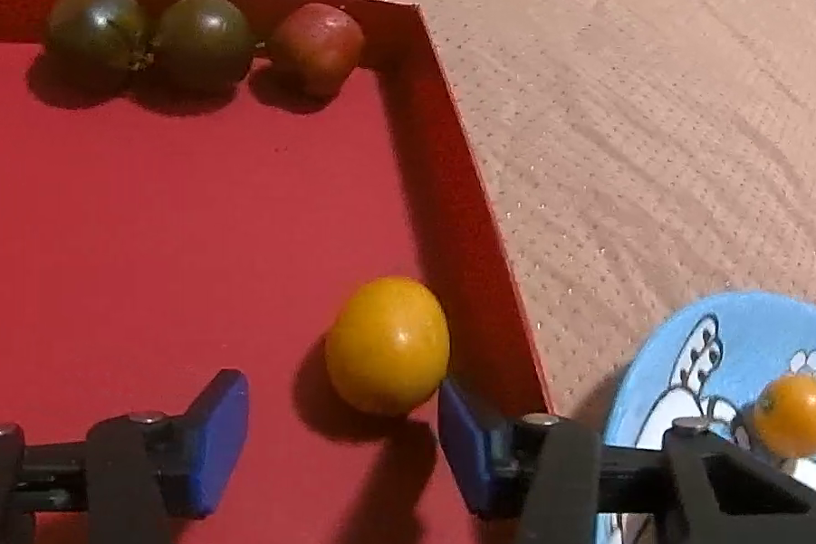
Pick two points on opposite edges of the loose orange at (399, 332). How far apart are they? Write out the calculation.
Real size ≈ 3.5 cm
Edge pixels: (352, 408), (427, 288)
Apparent size = √((427 - 352)² + (408 - 288)²) = 142 px
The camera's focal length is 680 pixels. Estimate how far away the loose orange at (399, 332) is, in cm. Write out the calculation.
Distance = focal length · real size / apparent size = 680 · 3.5 / 142 = 16.8 cm
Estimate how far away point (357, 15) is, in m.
0.259
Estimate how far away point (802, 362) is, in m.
0.209
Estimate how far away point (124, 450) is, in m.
0.091
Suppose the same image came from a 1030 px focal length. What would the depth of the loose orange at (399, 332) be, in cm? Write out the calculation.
Distance = focal length · real size / apparent size = 1030 · 3.5 / 142 = 25.4 cm
